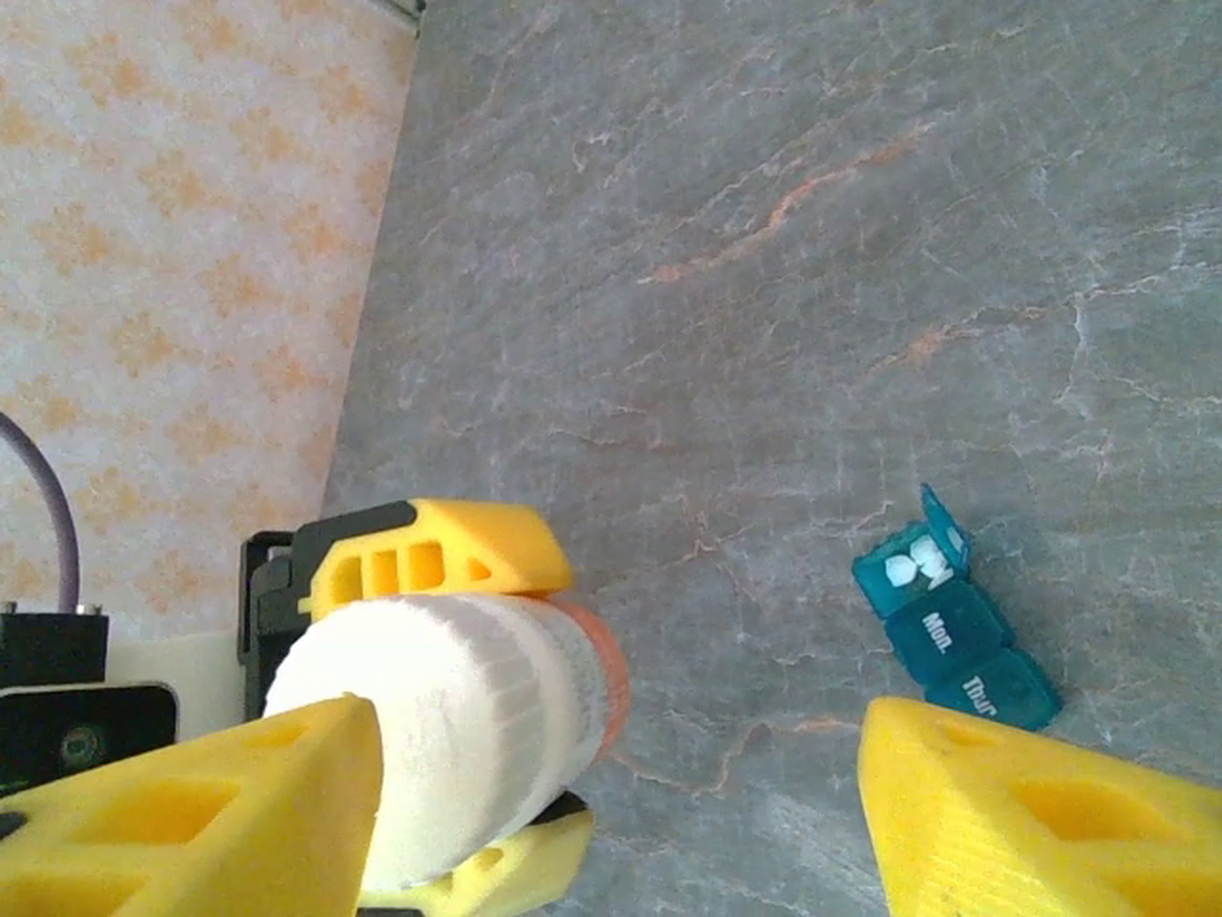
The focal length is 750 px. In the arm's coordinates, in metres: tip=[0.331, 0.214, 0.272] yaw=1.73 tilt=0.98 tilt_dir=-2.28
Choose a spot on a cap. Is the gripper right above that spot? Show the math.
Cap: pixel (449, 736)
Going straight down, the gripper lands at: (1100, 659)
Offset right in the image ≈ -0.024 m
Offset up in the image ≈ -0.001 m
Image right, in the arm's axes = (cos(yaw), sin(yaw)) = (cos(1.73), sin(1.73)) = (-0.159, 0.987)
Image up, in the arm's axes = (-sin(yaw), cos(yaw)) = (-0.987, -0.159)
Move = offset right × image right + offset up × image up = -0.024 × (-0.159, 0.987) + (-0.001) × (-0.987, -0.159) = (0.005, -0.024) m
Target = tip + move = (0.331, 0.214) + (0.005, -0.024) = (0.336, 0.190) m
Distance to move = √(0.005² + (-0.024)²) = 0.025 m
Lined up (within 0.02 m)? 0.025 ≥ 0.02, so no
